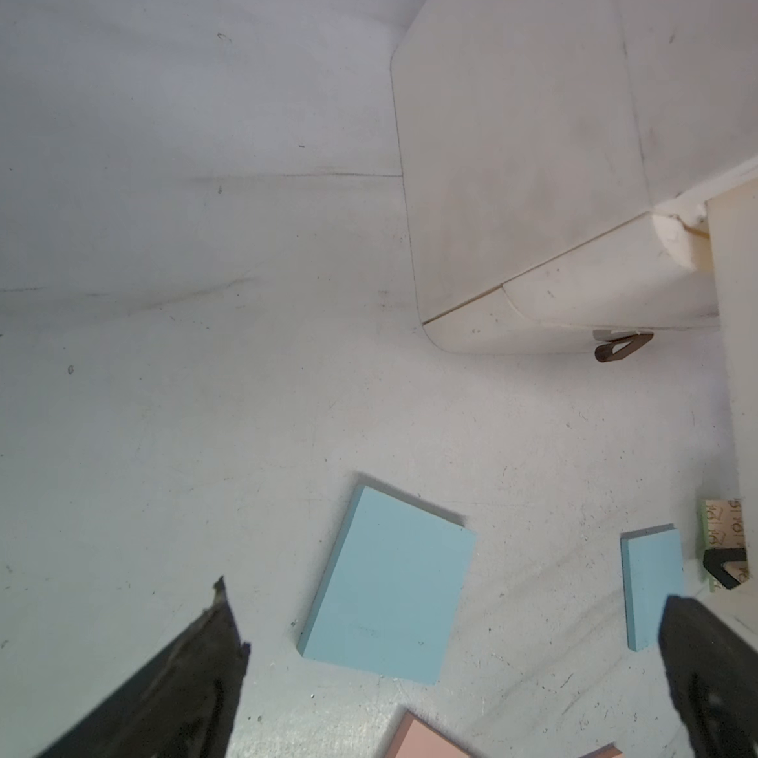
Can you tell me the distance from the gripper's fingers to the blue sticky note at (379, 624)? Give it in centimetres. Tell me briefly.
=> The fingertips are 14.8 cm from the blue sticky note at (379, 624).
